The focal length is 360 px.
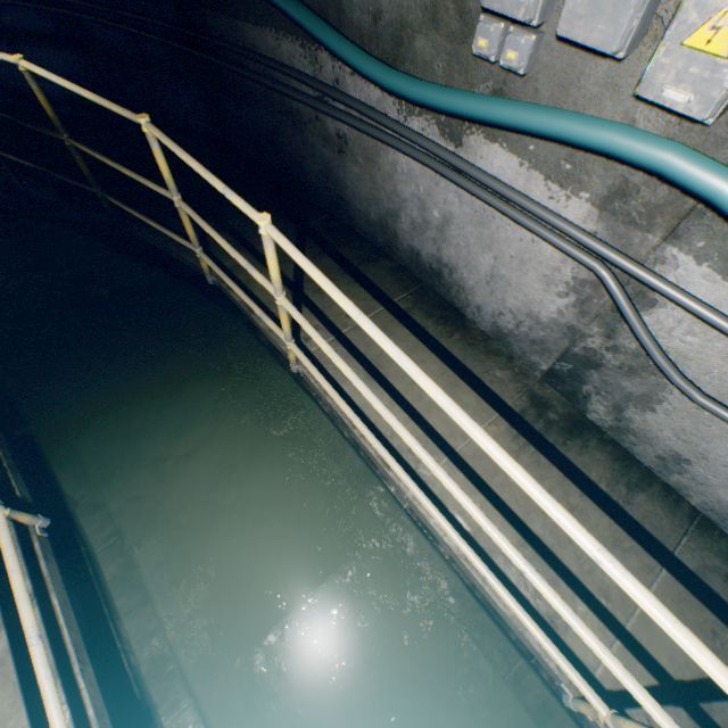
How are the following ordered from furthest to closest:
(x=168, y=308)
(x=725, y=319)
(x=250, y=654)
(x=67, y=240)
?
(x=67, y=240) > (x=168, y=308) > (x=250, y=654) > (x=725, y=319)

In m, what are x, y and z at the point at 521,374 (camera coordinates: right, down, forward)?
(1.21, 0.08, 2.80)

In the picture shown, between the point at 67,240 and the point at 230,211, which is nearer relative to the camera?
the point at 230,211

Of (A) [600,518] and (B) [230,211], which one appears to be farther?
(B) [230,211]

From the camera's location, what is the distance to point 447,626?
2.74 meters

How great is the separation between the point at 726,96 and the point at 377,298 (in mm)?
2252

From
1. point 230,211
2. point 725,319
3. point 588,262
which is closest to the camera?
point 725,319

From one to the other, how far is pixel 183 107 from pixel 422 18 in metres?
3.13

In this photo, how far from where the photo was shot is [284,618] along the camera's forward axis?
2.71m

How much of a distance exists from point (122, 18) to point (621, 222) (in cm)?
473

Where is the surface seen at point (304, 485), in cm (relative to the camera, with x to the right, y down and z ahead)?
(-53, 108, 324)

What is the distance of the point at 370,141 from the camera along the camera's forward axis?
281cm

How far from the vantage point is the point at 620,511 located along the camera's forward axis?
7.49ft

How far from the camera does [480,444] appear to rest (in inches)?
46.7

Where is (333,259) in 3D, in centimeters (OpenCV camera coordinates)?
(-28, -97, 339)

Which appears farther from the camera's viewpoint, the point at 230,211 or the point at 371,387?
the point at 230,211

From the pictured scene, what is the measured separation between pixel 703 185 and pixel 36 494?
4.41m

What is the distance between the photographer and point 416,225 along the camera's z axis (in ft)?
9.71

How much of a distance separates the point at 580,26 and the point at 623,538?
2584 millimetres

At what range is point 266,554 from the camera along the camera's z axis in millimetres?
2934

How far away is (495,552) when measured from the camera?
2.12m

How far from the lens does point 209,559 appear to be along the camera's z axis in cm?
290

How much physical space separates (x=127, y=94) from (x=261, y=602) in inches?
214
